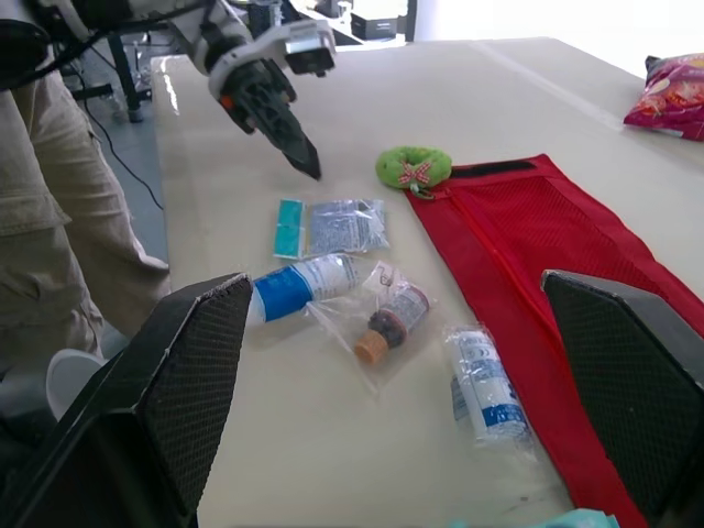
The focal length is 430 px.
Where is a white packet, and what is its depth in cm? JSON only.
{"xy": [377, 321], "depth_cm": 29.6}
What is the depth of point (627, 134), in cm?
57.9
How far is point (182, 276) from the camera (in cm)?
35.3
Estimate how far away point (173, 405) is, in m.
0.06
